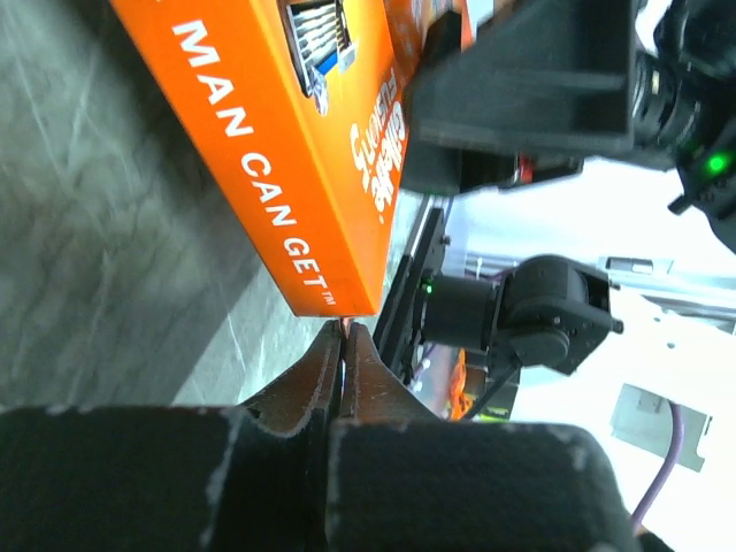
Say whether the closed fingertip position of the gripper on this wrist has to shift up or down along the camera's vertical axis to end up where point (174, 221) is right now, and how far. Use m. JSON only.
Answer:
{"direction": "up", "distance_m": 0.034}

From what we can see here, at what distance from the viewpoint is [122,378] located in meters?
0.116

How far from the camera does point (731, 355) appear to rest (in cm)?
32.1

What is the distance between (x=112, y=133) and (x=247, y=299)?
7.6cm

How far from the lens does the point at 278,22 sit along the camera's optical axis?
0.248ft

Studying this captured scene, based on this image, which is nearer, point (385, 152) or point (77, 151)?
point (77, 151)

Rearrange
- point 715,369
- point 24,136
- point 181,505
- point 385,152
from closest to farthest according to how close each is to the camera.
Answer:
point 181,505 < point 24,136 < point 385,152 < point 715,369

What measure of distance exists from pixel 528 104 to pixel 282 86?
0.351 feet

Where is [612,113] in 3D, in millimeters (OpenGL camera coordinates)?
(86, 58, -155)

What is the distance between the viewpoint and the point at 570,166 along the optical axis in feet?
0.646

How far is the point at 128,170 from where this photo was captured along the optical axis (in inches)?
4.30

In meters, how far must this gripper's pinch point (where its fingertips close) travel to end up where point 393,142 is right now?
0.067

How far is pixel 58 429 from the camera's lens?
0.033 meters

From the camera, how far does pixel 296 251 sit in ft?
0.345

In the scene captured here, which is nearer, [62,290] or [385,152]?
[62,290]

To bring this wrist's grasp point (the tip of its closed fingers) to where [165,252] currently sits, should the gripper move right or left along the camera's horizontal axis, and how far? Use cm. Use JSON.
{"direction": "left", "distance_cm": 5.0}

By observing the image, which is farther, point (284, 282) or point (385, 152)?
point (385, 152)

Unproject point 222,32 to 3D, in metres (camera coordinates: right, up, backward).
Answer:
(-0.023, 0.039, -0.071)

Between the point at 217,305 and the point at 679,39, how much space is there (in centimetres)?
23.9

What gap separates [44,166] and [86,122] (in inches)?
0.56

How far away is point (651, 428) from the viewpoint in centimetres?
76.9

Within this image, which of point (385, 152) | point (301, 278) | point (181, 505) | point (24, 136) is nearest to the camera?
point (181, 505)

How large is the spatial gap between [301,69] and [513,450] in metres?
0.077

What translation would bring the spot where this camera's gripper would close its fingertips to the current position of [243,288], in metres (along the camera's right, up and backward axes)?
(-0.038, 0.014, -0.012)

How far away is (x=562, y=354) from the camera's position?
0.329 meters

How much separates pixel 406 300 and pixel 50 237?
0.291m

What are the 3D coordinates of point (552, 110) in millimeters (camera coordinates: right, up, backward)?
(65, 59, -157)
